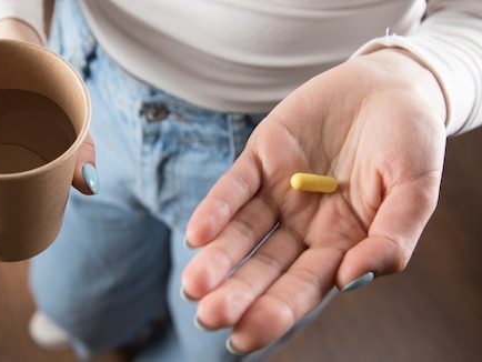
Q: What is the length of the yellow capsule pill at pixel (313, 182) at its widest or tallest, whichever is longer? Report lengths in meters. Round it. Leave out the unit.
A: 0.02
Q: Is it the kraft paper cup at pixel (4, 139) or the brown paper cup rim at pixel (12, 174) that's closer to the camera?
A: brown paper cup rim
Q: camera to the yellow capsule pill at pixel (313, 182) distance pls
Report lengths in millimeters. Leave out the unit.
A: 510
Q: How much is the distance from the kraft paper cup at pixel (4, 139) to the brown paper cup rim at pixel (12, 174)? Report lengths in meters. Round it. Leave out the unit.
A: 0.08
